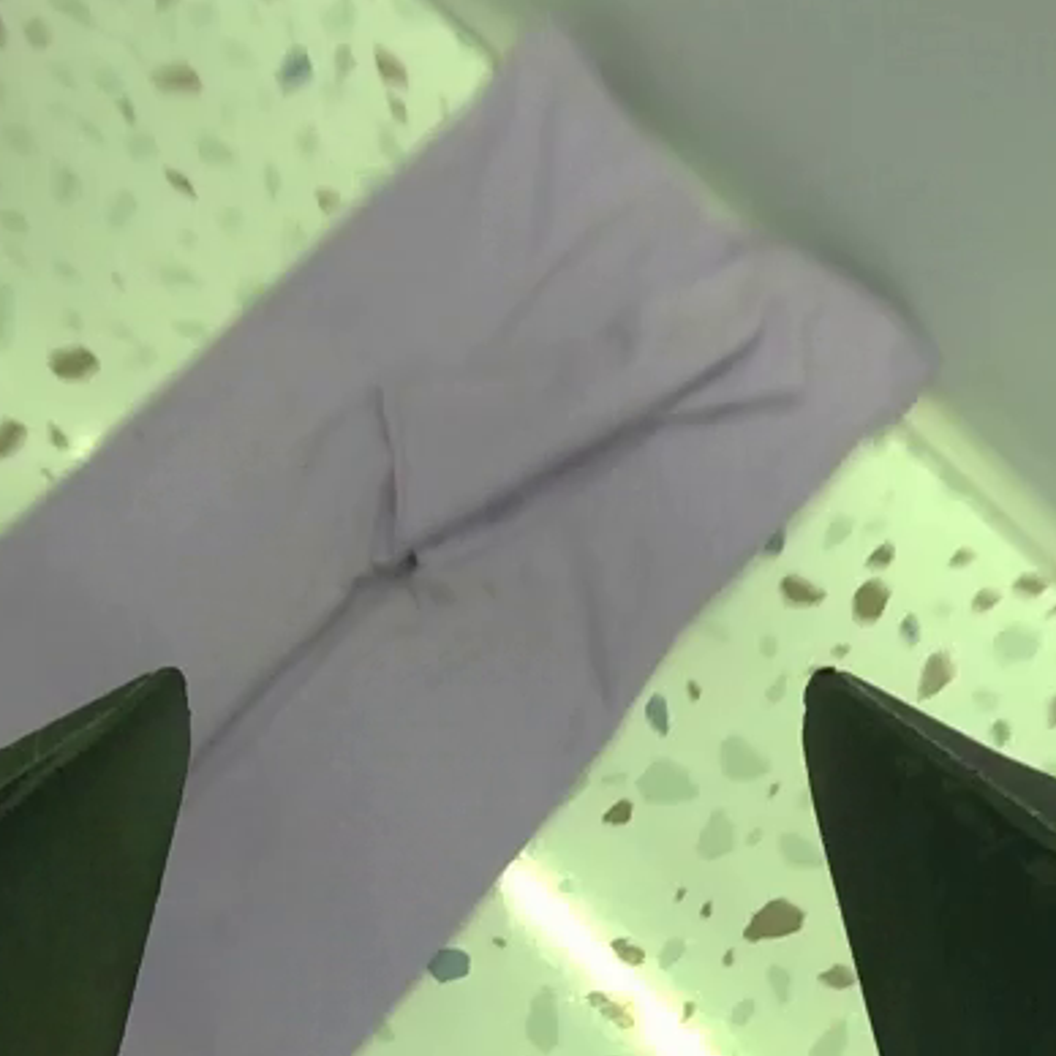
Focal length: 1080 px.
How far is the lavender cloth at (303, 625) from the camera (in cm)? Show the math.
Actual size ≈ 23.2 cm
Endpoints: (100, 452), (537, 825)
Size in the image = √((537 − 100)² + (825 − 452)²) = 575 px
Depth = focal length × actual size / size in the image = 1080 × 23.2 / 575 = 43.6 cm
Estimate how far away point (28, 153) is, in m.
0.469
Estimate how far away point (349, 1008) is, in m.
0.396
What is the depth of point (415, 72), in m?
0.498
